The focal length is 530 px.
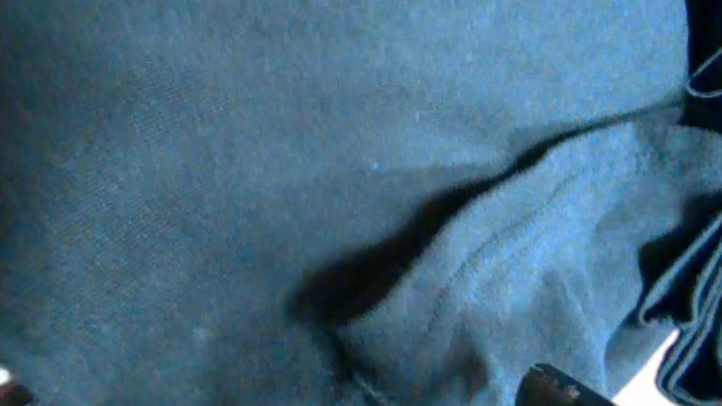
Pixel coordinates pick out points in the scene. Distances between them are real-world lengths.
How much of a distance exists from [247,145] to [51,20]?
3.5 centimetres

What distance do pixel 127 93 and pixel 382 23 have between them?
0.158ft

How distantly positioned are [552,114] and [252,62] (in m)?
0.09

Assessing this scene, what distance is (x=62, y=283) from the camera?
75 mm

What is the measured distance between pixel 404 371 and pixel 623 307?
3.71 inches

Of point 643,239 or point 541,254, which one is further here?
point 643,239

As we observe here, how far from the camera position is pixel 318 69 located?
9.3 centimetres

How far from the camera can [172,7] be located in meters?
0.08

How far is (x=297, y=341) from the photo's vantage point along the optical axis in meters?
0.10

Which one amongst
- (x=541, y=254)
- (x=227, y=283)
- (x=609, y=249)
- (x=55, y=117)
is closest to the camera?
(x=55, y=117)

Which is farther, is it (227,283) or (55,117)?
(227,283)

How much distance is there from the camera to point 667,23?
155 millimetres

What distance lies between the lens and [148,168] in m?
0.08

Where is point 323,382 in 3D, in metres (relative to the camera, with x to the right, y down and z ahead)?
(-0.008, 0.037, 0.108)

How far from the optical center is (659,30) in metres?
0.15

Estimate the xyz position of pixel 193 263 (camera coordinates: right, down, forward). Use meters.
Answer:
(-0.029, 0.011, 0.090)

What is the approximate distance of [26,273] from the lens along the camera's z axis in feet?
0.24

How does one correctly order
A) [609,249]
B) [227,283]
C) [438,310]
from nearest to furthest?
[227,283], [438,310], [609,249]

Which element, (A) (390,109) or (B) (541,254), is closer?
(A) (390,109)

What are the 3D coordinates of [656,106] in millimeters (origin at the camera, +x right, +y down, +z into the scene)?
(88, -29, 166)

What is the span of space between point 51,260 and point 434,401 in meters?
0.08

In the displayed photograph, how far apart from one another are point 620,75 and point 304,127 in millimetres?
100

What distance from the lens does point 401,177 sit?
0.373 feet
